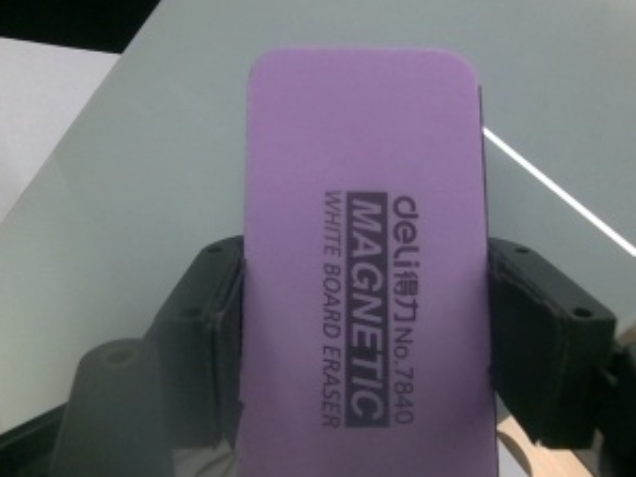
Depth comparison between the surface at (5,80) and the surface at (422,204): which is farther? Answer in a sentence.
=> As for the surface at (5,80) and the surface at (422,204), the farther away is the surface at (5,80).
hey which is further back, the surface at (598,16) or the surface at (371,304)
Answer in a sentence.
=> For the surface at (598,16) versus the surface at (371,304), the deeper object is the surface at (598,16).
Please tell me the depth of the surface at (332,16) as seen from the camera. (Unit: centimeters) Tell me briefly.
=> The depth of the surface at (332,16) is 16 centimetres.
